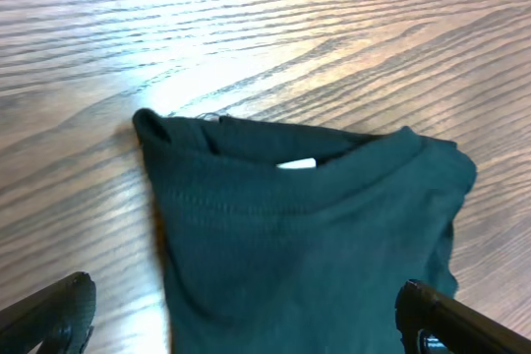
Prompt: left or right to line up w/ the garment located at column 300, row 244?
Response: right

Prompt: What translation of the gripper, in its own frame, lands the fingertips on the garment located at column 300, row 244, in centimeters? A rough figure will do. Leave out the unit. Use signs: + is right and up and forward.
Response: [3, -6, 10]

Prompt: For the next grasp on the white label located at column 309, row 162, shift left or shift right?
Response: right

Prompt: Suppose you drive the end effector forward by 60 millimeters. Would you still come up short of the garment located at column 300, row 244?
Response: Yes.

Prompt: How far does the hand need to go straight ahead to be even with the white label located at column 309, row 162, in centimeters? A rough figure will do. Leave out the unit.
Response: 11

